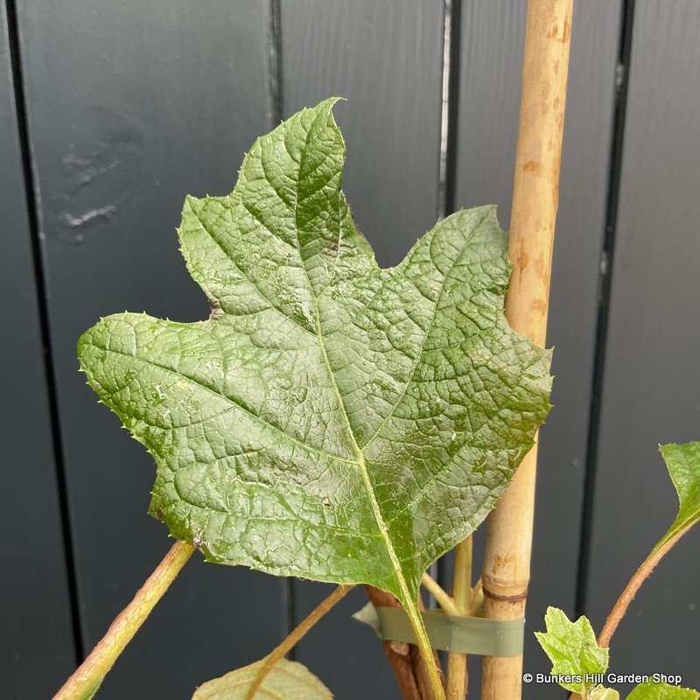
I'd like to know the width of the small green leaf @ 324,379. 114 millimeters
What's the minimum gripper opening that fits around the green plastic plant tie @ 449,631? 10 millimeters
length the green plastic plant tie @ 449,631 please 49 millimeters
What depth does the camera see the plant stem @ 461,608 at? 278 millimeters
